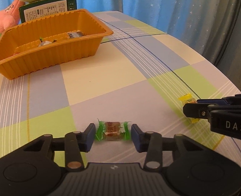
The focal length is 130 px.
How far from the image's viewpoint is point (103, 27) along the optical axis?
26.2 centimetres

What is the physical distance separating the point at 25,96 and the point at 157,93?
236mm

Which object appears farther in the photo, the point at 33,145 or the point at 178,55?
the point at 178,55

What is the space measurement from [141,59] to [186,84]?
116mm

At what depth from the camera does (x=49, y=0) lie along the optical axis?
31.0 cm

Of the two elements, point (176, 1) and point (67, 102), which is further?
point (176, 1)

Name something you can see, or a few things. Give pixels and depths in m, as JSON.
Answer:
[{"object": "green-wrapped candy", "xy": [112, 131], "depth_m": 0.159}]

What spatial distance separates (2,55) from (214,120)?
0.404 m

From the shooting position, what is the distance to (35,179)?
0.043 meters

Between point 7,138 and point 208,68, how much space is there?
0.471 m

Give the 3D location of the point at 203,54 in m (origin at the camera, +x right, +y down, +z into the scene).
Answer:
(0.737, -0.374, 0.968)

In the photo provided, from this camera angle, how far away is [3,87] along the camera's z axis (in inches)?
8.08

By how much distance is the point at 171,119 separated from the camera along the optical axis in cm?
19.4

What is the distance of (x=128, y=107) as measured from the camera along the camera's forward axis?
204mm

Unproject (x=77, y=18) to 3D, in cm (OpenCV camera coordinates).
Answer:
(-13.0, -24.7, 35.1)

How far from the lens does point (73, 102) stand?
0.664ft

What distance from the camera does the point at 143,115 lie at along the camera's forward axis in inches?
7.78

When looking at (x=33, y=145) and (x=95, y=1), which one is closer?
(x=33, y=145)
